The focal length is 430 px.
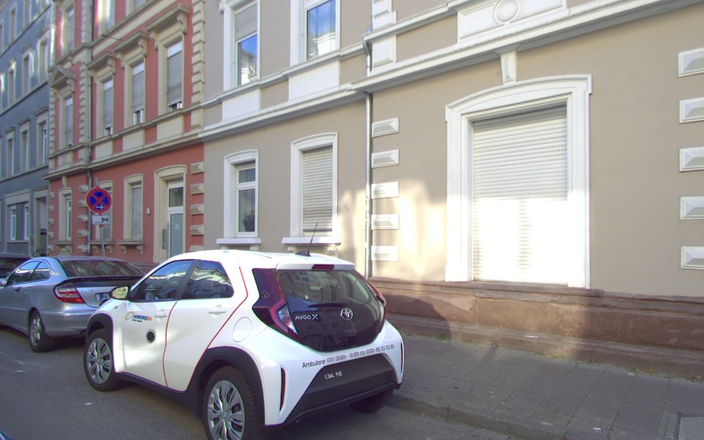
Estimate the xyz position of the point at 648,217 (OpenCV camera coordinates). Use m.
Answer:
(3.47, -0.03, 5.06)

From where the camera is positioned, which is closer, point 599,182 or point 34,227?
point 599,182

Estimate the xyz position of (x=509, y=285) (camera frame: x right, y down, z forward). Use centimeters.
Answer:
(229, 93, 625)

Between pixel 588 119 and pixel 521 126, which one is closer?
pixel 588 119

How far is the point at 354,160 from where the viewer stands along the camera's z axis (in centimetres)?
817

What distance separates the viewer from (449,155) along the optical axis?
6.68m

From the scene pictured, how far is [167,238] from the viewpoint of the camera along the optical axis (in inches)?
505

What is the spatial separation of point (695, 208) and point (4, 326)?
33.2 feet

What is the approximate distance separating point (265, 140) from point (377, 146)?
3.33m

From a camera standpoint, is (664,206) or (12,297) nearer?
(664,206)

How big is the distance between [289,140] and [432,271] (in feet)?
14.4

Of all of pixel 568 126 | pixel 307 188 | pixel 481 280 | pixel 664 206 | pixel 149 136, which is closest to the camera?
pixel 664 206

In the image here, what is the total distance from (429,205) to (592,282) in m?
2.53

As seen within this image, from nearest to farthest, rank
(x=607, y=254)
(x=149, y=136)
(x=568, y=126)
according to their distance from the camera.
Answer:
(x=607, y=254) → (x=568, y=126) → (x=149, y=136)

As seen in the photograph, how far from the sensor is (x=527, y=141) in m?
6.26

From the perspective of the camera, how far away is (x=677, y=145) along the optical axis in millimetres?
4938

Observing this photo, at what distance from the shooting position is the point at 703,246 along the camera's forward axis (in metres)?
4.74

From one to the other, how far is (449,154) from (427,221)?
1.07 metres

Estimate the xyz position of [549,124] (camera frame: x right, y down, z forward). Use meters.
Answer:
(2.77, -1.30, 6.11)

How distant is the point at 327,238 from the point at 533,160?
3886mm

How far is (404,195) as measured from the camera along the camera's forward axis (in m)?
7.22

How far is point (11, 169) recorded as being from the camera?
23126 mm

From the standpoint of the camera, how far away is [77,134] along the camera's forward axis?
16.5 metres
